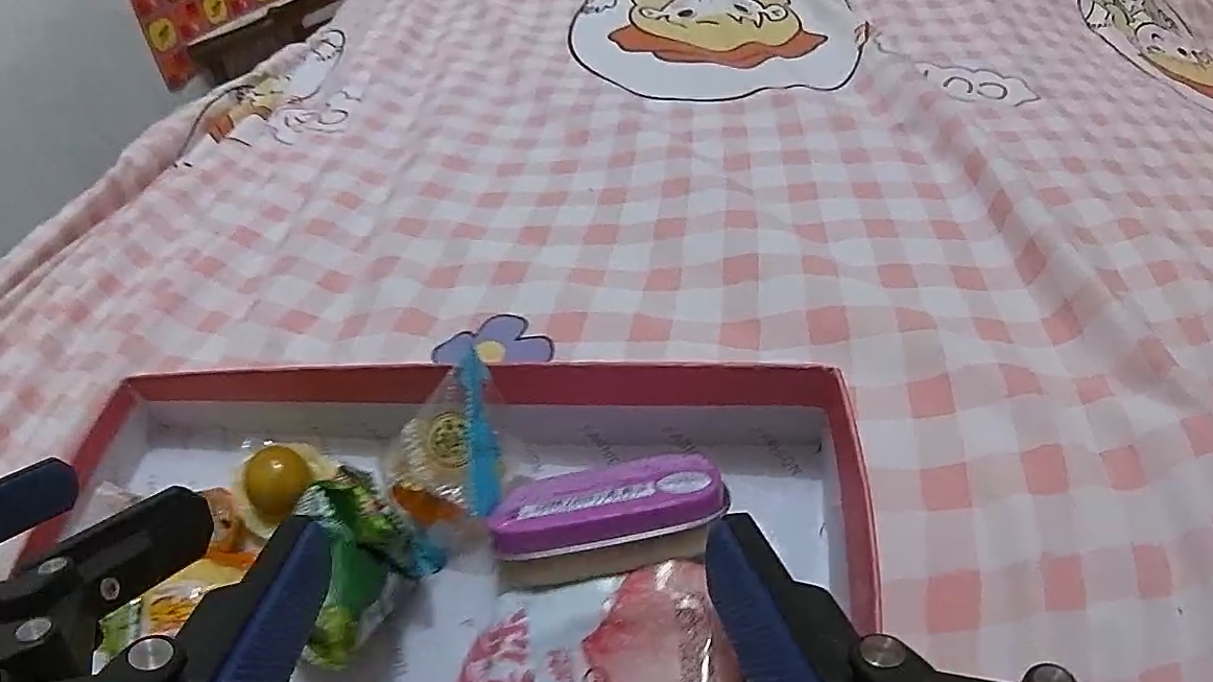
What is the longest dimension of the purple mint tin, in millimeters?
54 mm
